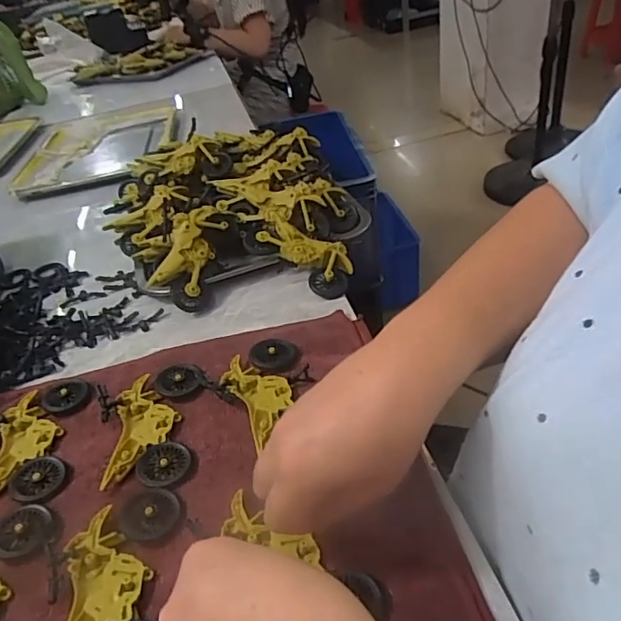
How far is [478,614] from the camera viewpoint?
258 mm

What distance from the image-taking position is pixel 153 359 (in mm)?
467

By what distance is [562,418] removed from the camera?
0.212 meters

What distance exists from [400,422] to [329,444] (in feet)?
0.118

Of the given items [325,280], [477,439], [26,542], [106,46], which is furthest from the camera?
[106,46]

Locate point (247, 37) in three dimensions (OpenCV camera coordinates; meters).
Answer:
(-0.199, -0.865, 1.731)

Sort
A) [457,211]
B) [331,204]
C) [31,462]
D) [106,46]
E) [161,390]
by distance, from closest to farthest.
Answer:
[31,462], [161,390], [331,204], [106,46], [457,211]

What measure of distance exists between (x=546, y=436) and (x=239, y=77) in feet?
6.239

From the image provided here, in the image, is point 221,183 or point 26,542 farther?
point 221,183

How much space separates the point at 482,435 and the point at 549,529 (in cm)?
6.9

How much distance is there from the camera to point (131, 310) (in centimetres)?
54.5

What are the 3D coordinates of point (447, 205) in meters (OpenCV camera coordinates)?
(0.623, -0.473, 2.436)

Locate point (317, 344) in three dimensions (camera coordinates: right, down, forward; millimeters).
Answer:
(6, 30, 452)

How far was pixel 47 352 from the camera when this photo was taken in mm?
509

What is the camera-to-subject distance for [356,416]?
25.0cm

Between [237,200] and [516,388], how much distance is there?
1.497 ft

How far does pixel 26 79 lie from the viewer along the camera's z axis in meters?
1.412

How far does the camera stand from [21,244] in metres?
0.729

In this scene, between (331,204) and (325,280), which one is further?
(331,204)

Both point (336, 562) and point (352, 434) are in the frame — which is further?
point (336, 562)

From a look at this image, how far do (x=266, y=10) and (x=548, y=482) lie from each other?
1793mm

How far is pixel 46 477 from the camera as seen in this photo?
368 millimetres

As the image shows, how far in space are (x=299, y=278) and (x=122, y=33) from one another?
1.686 metres
